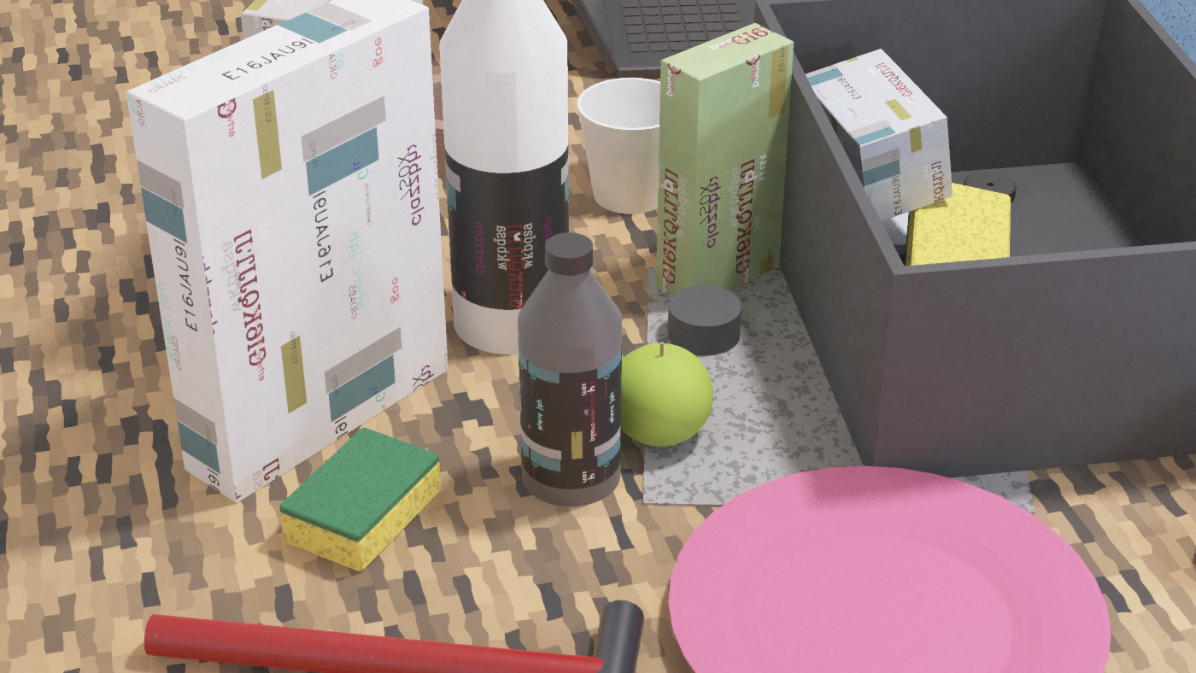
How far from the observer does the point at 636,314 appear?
148.3 cm

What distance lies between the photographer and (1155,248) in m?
1.241

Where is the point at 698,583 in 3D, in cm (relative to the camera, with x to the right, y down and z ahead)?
(6.2, 15.4, 121.2)

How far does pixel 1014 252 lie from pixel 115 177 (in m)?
0.750

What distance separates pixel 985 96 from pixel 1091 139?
0.103 meters

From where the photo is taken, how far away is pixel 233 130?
1166mm

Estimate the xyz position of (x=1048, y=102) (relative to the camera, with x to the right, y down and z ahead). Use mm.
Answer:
(376, -196, 1624)

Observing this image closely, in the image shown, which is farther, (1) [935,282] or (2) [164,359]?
(2) [164,359]

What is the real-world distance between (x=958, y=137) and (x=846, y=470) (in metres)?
0.440

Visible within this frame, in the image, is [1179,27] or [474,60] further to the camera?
[1179,27]

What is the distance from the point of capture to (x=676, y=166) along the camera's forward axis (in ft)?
4.690

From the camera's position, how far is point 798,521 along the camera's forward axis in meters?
1.267

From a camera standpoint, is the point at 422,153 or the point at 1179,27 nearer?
the point at 422,153

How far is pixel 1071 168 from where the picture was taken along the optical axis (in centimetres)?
165.4

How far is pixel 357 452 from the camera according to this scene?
4.244ft

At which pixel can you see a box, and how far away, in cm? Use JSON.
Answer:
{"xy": [887, 131], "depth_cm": 144.6}

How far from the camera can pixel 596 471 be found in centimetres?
128.6

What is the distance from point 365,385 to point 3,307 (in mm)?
327
